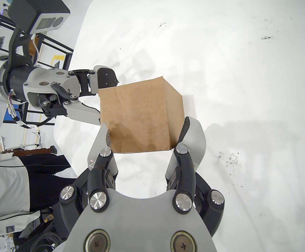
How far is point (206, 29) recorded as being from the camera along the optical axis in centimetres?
17.3

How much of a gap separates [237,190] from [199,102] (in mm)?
130

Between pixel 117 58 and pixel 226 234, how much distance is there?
0.39m

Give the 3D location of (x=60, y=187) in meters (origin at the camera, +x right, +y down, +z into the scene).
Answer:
(-0.523, 0.404, 0.723)

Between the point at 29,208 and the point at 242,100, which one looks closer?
the point at 242,100

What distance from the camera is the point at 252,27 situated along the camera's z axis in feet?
0.45

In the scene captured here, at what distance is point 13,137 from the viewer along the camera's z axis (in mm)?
2535

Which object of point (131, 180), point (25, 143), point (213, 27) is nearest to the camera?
point (213, 27)

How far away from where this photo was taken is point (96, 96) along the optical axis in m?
0.33

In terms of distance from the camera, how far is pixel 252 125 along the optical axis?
0.448 ft

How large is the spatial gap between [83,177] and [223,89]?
193 mm

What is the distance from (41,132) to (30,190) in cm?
198.8

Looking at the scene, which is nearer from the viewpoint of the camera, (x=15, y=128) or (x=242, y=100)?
(x=242, y=100)

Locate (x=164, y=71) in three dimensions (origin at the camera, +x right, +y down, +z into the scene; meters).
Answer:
(0.039, -0.097, 0.212)

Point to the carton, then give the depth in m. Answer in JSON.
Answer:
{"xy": [140, 115], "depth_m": 0.112}

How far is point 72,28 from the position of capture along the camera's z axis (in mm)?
1880

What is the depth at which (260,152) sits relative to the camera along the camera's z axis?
0.429ft

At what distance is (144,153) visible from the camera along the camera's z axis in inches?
9.05
